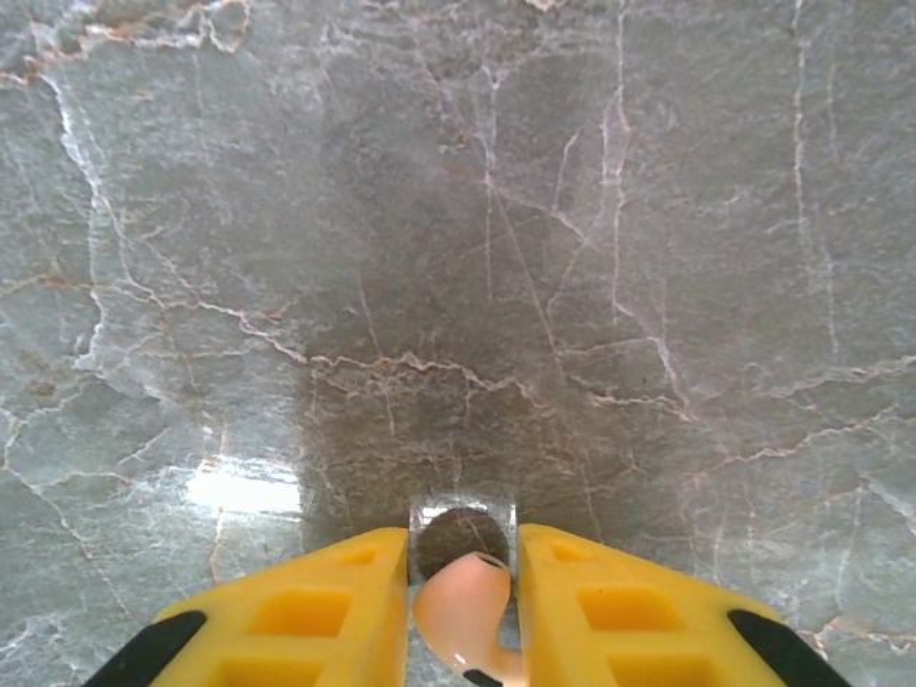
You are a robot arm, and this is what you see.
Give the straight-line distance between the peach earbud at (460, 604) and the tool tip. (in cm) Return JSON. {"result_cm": 1.1}
